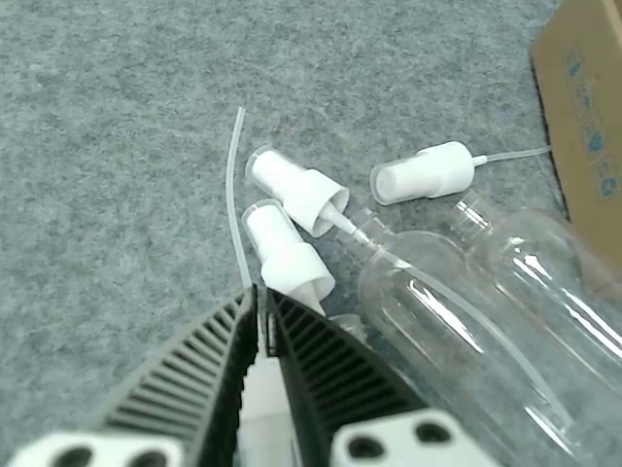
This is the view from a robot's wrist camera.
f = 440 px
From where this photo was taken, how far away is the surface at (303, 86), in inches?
Looks like 8.2 in.
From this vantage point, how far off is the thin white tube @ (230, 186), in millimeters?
The camera is 178 mm from the thin white tube @ (230, 186).
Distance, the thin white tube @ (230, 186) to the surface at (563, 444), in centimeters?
roughly 15.3 cm
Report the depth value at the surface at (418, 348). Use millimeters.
Roughly 163 mm from the viewpoint.
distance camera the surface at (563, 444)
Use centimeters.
About 15.1 cm from the camera.
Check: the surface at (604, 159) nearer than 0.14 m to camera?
No
